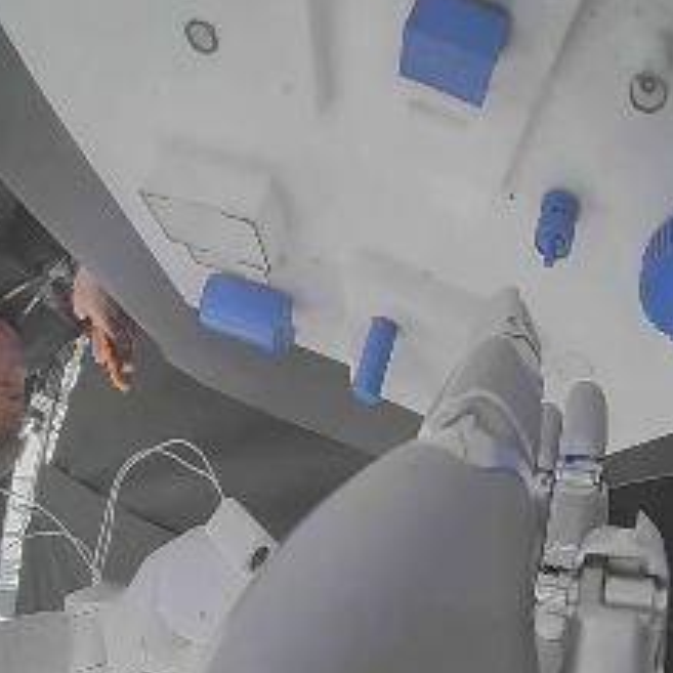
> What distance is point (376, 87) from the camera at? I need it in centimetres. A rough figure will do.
13 centimetres.
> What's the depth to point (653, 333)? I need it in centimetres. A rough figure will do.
Looks like 16 centimetres.
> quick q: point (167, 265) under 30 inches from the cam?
Yes
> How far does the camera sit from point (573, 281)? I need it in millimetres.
Somewhere near 166 millimetres.
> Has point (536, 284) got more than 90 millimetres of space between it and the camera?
Yes
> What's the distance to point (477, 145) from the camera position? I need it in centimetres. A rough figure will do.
Approximately 13 centimetres.
